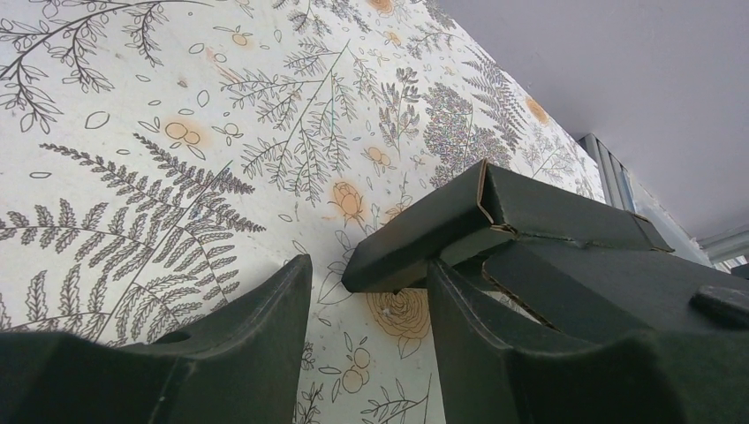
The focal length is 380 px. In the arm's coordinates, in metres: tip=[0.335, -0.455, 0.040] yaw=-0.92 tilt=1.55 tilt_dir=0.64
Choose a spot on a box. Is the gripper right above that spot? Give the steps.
Box: pixel (492, 208)
Where the gripper would land: (337, 289)
Error right in the image ≈ 0.015 m
Error up in the image ≈ 0.002 m
Image right, in the arm's axes = (cos(yaw), sin(yaw)) = (cos(-0.92), sin(-0.92)) = (0.606, -0.796)
Image up, in the arm's axes = (-sin(yaw), cos(yaw)) = (0.796, 0.606)
Move = error right × image right + error up × image up = 0.015 × (0.606, -0.796) + 0.002 × (0.796, 0.606) = (0.011, -0.011) m
Target = tip + move = (0.335, -0.455) + (0.011, -0.011) = (0.346, -0.466) m
Distance to move = √(0.011² + (-0.011)²) = 0.016 m
Lined up (within 0.02 m)? 0.016 < 0.02, so yes
